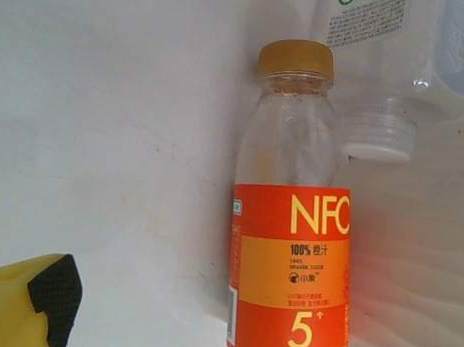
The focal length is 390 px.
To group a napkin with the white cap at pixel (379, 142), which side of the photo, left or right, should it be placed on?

Right.

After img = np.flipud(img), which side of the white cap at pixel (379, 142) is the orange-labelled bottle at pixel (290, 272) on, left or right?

Left.

